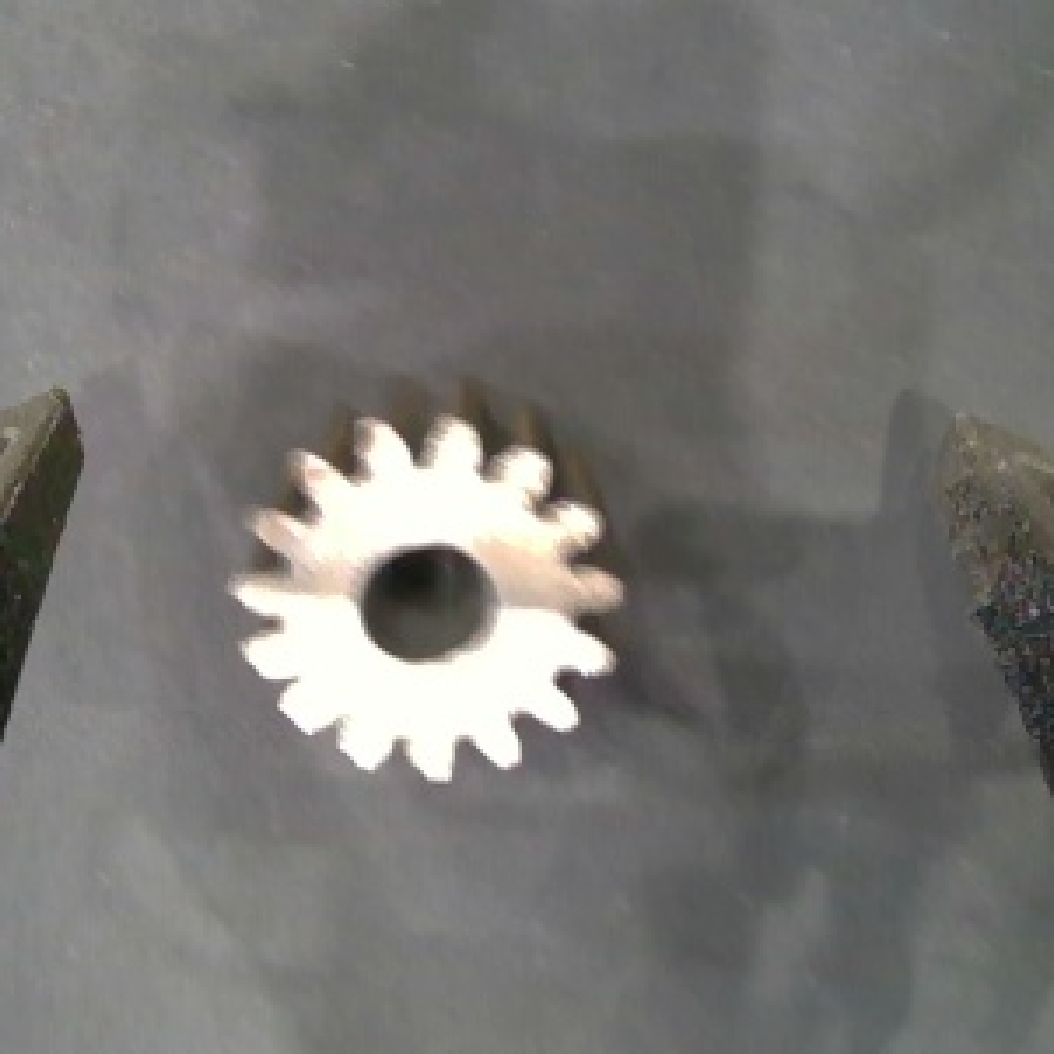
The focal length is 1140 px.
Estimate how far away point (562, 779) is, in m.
0.161
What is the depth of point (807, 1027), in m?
0.171
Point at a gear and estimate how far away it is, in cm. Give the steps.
Pixel: (449, 516)
Edge pixels: (340, 733), (524, 448)
Size in the image = √((524 - 340)² + (733 - 448)²) = 339 px
True size ≈ 4.0 cm
Depth = focal length × true size / size in the image = 1140 × 4.0 / 339 = 13.5 cm
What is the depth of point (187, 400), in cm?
14.8
